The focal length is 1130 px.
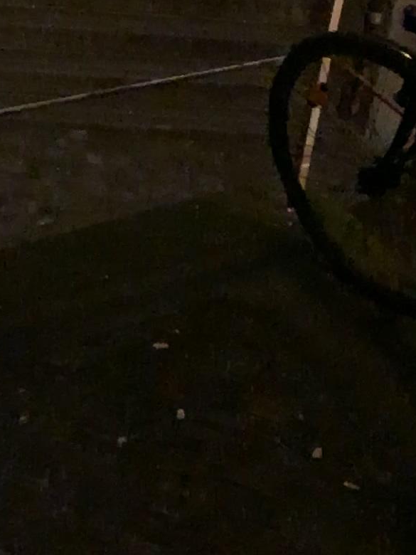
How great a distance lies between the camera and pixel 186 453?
2.20 metres

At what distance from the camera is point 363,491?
7.20ft

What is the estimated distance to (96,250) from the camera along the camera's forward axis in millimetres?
2753

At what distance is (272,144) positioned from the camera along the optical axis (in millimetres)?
2714

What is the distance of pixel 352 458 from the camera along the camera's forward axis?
226cm

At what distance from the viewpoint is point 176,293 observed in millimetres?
2643

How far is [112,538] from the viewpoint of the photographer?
199cm
